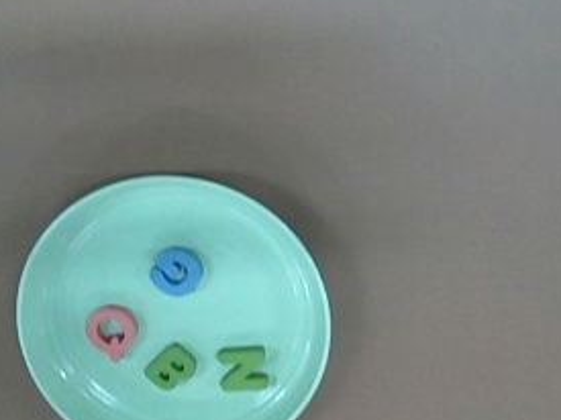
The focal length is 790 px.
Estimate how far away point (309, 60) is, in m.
0.473
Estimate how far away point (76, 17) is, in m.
0.466
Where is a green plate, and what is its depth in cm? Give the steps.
Pixel: (186, 380)
Edges: (17, 321), (329, 321)
Size in the image = 329 − 17 = 312 px
True size ≈ 19.6 cm
Depth = focal length × true size ÷ size in the image = 790 × 19.6 ÷ 312 = 49.6 cm
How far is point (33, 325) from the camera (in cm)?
50.2
